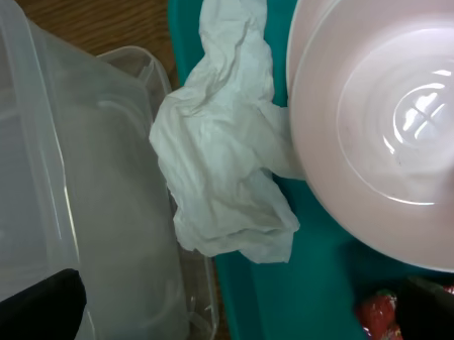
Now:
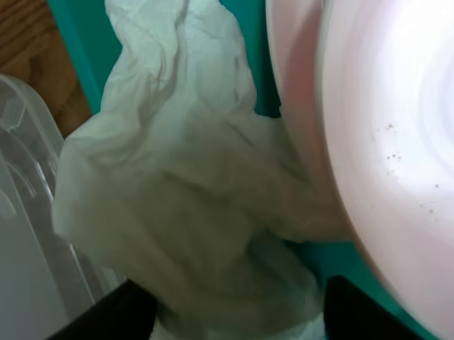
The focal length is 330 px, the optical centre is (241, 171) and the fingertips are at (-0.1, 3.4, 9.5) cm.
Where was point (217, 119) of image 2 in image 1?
[249, 102]
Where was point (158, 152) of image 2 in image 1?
[213, 114]
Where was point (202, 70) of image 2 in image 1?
[246, 74]
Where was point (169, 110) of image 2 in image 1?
[223, 92]
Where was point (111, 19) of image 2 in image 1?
[201, 37]
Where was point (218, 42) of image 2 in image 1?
[257, 60]
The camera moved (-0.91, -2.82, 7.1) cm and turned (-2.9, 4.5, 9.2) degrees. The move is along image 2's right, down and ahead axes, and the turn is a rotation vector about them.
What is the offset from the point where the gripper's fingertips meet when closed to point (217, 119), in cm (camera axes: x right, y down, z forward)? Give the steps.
Same point in image 1: (249, 102)
Lens distortion: small
With the camera's turn undone = (249, 102) rotated by (2.9, -4.5, -9.2) degrees = (210, 86)
Parallax in y = 86 - 119 = -33 px
Pixels from centre = 86 - 171 = -85 px
Depth = (focal length * move down - pixels from centre * move ahead) / parallax = (330 * (-2.82) - (-85) * 7.1) / (-33) = (-930.6 - (-603.5)) / (-33) = -327.1 / (-33) = 9.9 cm
Right of the camera = (x - centre x) * depth / focal length = (217 - 241) * 9.9 / 330 = -0.7 cm
Down from the camera = (y - centre y) * depth / focal length = (119 - 171) * 9.9 / 330 = -1.6 cm
Offset = (right, down, depth) - fingertips = (-0.7, -1.6, 9.9) - (-0.1, 3.4, 9.5) = (-0.6, -5.0, 0.4) cm
Would the fingertips close on that exact spot? no
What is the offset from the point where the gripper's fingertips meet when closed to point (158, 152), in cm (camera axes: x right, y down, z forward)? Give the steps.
Same point in image 1: (213, 114)
Lens distortion: small
With the camera's turn undone = (213, 114) rotated by (2.9, -4.5, -9.2) degrees = (176, 103)
Parallax in y = 103 - 152 = -49 px
Pixels from centre = 103 - 171 = -68 px
Depth = (focal length * move down - pixels from centre * move ahead) / parallax = (330 * (-2.82) - (-68) * 7.1) / (-49) = (-930.6 - (-482.8)) / (-49) = -447.8 / (-49) = 9.1 cm
Right of the camera = (x - centre x) * depth / focal length = (158 - 241) * 9.1 / 330 = -2.3 cm
Down from the camera = (y - centre y) * depth / focal length = (152 - 171) * 9.1 / 330 = -0.5 cm
Offset = (right, down, depth) - fingertips = (-2.3, -0.5, 9.1) - (-0.1, 3.4, 9.5) = (-2.2, -3.9, -0.4) cm
Would the fingertips close on that exact spot? no
